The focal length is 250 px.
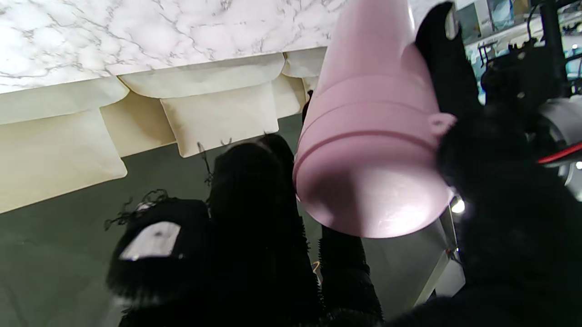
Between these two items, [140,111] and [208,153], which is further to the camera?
[208,153]

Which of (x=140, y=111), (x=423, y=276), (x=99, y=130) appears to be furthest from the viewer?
(x=423, y=276)

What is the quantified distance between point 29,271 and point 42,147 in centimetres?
21.9

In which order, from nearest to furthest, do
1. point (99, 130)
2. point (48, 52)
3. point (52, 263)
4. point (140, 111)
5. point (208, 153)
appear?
point (48, 52), point (52, 263), point (99, 130), point (140, 111), point (208, 153)

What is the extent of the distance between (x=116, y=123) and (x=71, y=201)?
17.6 cm

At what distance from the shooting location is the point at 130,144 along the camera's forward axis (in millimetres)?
541

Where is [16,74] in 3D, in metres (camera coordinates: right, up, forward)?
(-0.346, 0.120, 0.313)

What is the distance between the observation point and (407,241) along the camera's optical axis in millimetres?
1111

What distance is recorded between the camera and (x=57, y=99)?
18.11 inches

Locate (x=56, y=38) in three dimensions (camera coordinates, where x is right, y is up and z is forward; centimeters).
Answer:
(-25.5, 14.3, 27.2)

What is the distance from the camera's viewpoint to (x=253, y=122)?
2.381 ft

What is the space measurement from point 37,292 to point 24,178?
20.2 centimetres

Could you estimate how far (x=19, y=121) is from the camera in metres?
0.433

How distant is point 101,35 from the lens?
0.964 feet

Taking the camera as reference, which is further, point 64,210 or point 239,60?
point 239,60

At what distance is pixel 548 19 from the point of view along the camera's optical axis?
2.205ft

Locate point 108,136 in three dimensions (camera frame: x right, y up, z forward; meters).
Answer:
(-0.368, 0.064, 0.517)

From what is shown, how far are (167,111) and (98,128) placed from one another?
0.468 feet

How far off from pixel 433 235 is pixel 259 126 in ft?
3.629

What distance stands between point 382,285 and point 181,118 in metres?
0.910

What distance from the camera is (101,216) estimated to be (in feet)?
1.619

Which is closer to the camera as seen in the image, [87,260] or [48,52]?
[48,52]

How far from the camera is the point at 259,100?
72.9 cm
